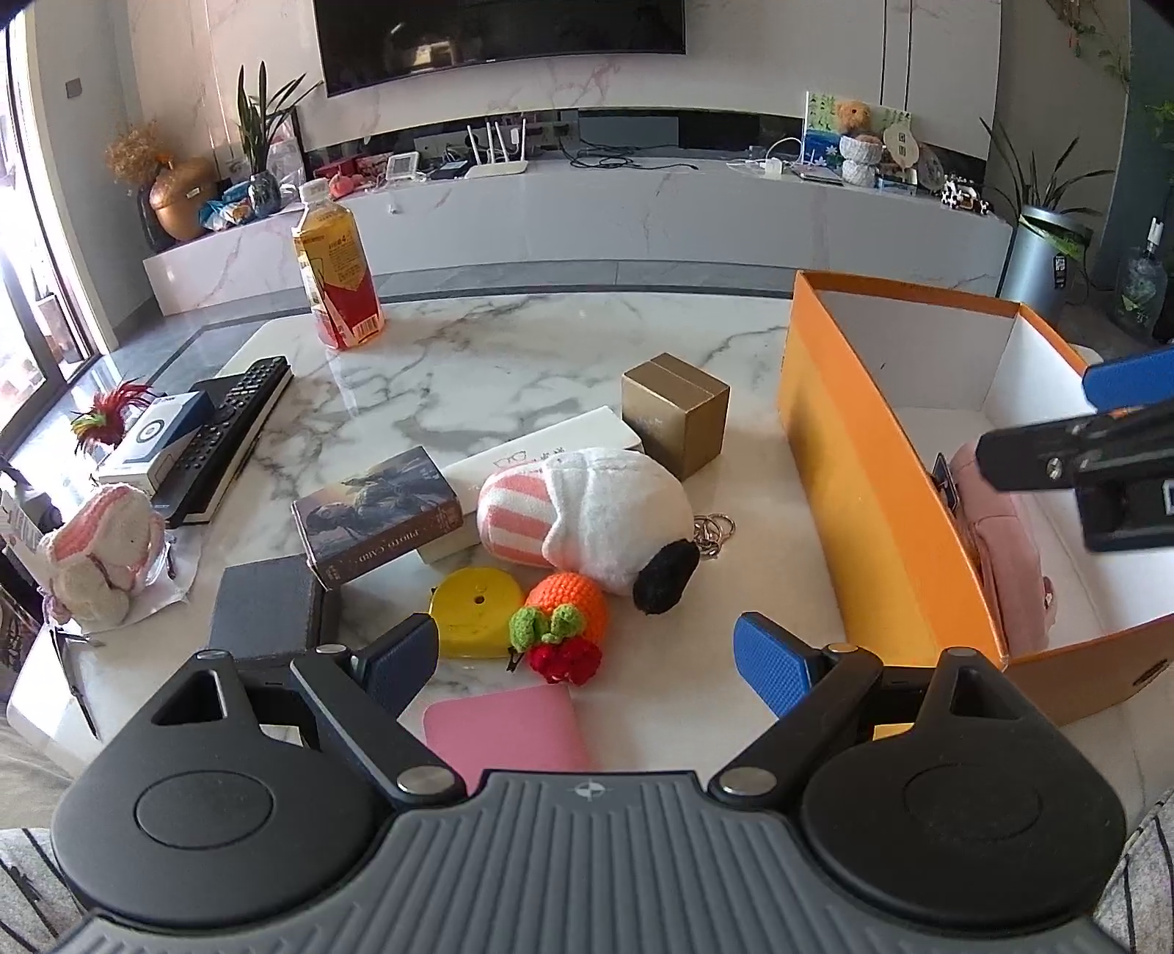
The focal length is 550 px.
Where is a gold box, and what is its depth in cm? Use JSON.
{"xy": [676, 412], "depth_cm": 32.6}
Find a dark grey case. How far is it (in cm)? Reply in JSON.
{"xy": [265, 610], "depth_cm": 25.6}
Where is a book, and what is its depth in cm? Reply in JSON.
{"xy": [375, 514], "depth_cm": 27.5}
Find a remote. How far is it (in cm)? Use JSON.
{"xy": [228, 434], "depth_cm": 39.1}
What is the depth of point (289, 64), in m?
1.308
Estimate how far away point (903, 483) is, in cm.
20.7
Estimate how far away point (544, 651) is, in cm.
24.1
